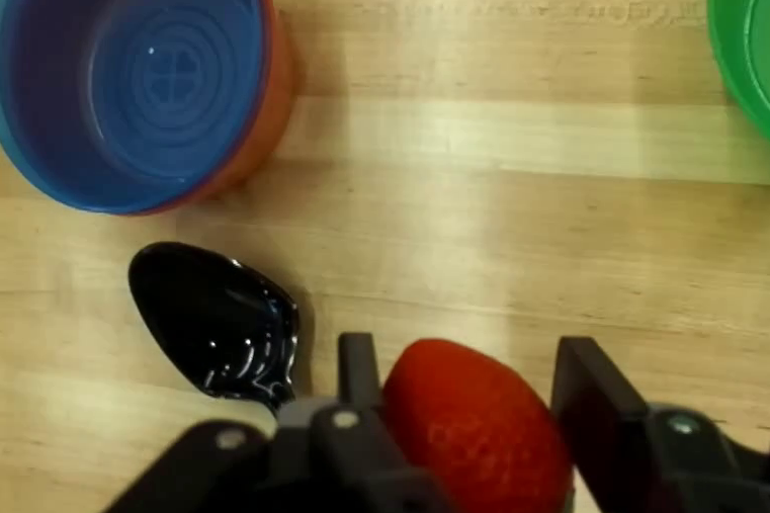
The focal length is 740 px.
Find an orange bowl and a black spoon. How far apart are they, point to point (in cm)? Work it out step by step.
Orange bowl: at (274, 114), depth ≈ 28.6 cm
Black spoon: at (210, 321), depth ≈ 29.9 cm
Offset across the image ≈ 8.4 cm
Depth offset = 29.9 - 28.6 = 1.3 cm
Straight-line distance = √(offset across the image² + depth offset²) = √(8.4² + 1.3²) = 8.5 cm
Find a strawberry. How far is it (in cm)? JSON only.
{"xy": [475, 439], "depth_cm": 14.3}
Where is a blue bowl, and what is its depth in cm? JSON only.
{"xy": [137, 73], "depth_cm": 31.4}
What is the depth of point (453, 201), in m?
0.290
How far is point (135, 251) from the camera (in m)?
0.339
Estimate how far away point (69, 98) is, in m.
0.314
